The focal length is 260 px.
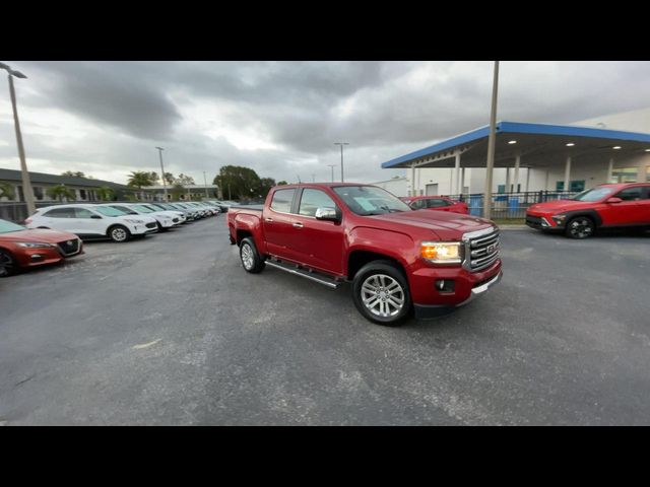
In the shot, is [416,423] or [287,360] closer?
[416,423]

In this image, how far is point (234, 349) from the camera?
9.59ft

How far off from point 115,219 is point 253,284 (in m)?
8.86

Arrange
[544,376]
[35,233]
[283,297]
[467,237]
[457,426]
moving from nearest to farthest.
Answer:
[457,426]
[544,376]
[467,237]
[283,297]
[35,233]

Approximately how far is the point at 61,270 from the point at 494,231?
9.37m

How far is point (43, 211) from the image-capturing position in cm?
977

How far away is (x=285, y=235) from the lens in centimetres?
469

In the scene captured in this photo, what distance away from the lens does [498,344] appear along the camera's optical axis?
2918mm

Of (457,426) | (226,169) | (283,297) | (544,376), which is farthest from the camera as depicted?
(226,169)

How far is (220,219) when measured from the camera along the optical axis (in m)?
22.5

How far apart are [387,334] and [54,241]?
836 centimetres

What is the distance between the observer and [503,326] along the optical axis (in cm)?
330

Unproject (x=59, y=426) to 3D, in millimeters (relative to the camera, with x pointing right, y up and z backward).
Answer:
(-1964, -1355, -1945)

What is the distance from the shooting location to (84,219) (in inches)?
397

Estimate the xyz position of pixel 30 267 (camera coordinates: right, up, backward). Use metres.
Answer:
(-7.11, -0.58, -6.36)

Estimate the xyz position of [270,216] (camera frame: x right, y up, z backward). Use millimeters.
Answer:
(-1039, 515, -5031)

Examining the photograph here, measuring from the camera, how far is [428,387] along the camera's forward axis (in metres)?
2.29

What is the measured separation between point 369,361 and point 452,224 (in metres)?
1.92

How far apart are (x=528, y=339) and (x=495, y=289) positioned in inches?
63.9

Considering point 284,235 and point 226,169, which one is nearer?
point 284,235

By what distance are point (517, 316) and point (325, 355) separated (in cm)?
273

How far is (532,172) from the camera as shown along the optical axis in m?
33.9

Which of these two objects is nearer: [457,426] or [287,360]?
[457,426]
